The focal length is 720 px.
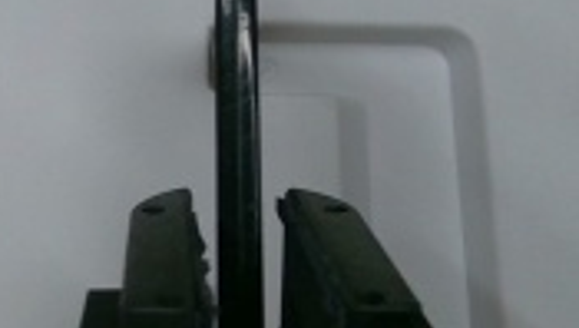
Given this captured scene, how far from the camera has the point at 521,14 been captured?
0.17 m

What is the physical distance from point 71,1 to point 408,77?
7.7 centimetres

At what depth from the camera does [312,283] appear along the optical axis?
0.09 m

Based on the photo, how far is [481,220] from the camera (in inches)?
6.18

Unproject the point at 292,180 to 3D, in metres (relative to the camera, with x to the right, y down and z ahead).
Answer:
(0.000, 0.004, 0.156)

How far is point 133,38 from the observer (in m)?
0.15

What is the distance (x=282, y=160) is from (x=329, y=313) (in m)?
0.08

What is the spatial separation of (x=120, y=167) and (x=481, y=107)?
0.08 metres

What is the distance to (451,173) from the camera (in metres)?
0.16

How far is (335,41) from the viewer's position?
0.543 feet

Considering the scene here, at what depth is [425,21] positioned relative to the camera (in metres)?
0.17

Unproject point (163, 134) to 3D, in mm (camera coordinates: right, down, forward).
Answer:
(-27, -6, 150)

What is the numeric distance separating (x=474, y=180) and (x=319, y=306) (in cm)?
8.5

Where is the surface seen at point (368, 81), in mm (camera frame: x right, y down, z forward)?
(17, -18, 165)

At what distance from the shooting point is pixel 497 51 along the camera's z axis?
16.7 centimetres

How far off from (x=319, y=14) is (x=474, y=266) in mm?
63

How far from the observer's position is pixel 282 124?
0.523 ft

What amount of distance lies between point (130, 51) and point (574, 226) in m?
0.10
